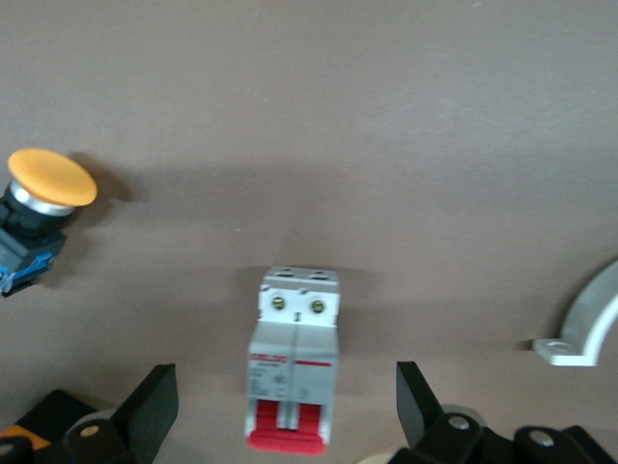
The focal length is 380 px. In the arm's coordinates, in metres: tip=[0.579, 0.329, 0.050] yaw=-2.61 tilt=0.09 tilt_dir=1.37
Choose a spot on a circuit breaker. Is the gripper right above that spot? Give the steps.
Circuit breaker: pixel (292, 373)
Going straight down, the gripper lands at: (286, 369)
Error right in the picture: about 0.003 m
Error up in the picture: about 0.005 m
Picture right, in the arm's axes = (cos(yaw), sin(yaw)) = (cos(-2.61), sin(-2.61)) = (-0.862, -0.507)
Picture up, in the arm's axes = (-sin(yaw), cos(yaw)) = (0.507, -0.862)
Move = error right * picture right + error up * picture up = 0.003 * (-0.862, -0.507) + 0.005 * (0.507, -0.862) = (0.000, -0.006) m
Goal = tip + move = (0.579, 0.329) + (0.000, -0.006) = (0.579, 0.323) m
Length of the move = sqrt(0.000^2 + (-0.006)^2) = 0.006 m
Lined up (within 0.02 m)? 0.006 < 0.02, so yes
